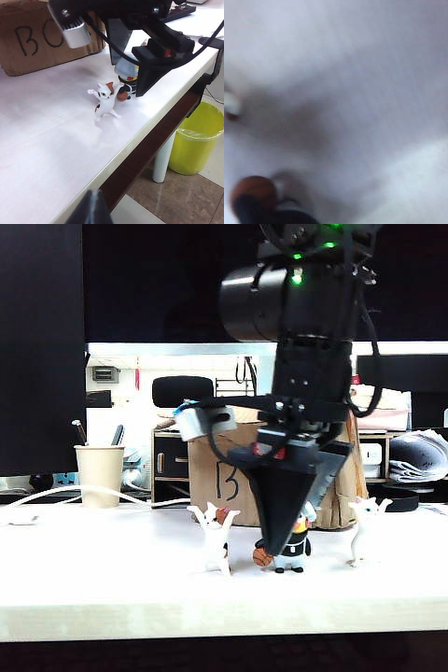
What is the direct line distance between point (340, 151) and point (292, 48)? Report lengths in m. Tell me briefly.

0.041 m

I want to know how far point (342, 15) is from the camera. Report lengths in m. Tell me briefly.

Depth: 0.108 m.

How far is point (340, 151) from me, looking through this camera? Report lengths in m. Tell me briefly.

Close to 0.119 m.

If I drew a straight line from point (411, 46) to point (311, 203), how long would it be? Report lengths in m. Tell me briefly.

The distance is about 0.069 m.

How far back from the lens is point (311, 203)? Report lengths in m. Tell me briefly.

Roughly 0.123 m from the viewpoint.

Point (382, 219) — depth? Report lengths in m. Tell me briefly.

That's 0.127 m.

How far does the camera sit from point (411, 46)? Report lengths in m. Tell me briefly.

It's roughly 0.112 m from the lens.

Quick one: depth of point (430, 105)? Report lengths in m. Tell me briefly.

0.117 m from the camera.

